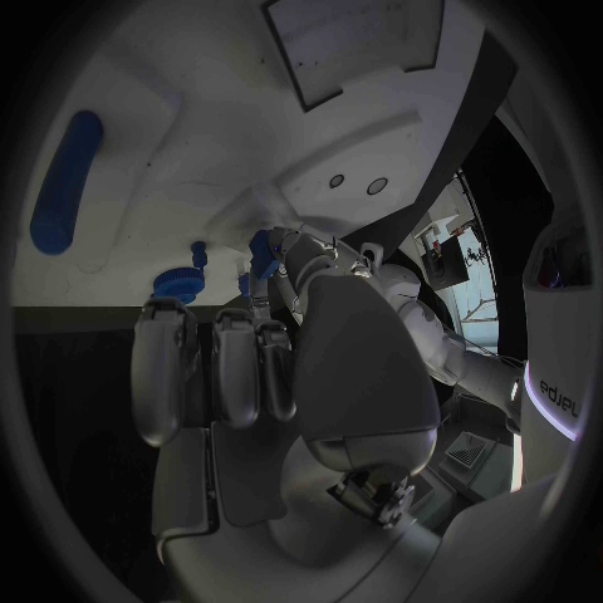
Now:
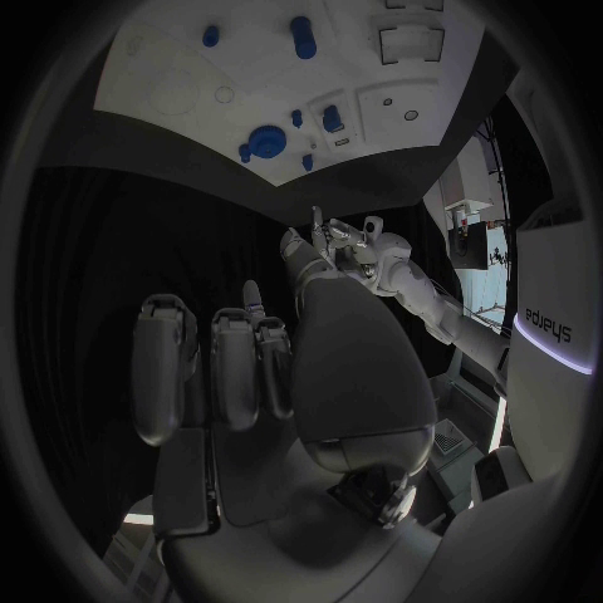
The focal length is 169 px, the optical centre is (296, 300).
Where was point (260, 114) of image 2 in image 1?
[149, 266]
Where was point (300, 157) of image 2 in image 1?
[235, 280]
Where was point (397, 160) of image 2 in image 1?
[362, 236]
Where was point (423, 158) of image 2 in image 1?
[394, 222]
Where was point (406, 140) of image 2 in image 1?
[371, 215]
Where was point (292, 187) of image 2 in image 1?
[241, 300]
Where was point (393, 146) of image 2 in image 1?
[355, 227]
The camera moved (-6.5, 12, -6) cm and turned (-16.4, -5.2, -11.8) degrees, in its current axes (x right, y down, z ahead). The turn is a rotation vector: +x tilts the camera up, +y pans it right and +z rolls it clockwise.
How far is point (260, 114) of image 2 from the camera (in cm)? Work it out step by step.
Same point in image 1: (149, 266)
Lens distortion: too large to triangulate
Depth by eye: about 17.8 cm
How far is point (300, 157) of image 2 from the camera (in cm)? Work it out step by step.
Same point in image 1: (235, 280)
Lens distortion: too large to triangulate
Depth by eye: about 29.5 cm
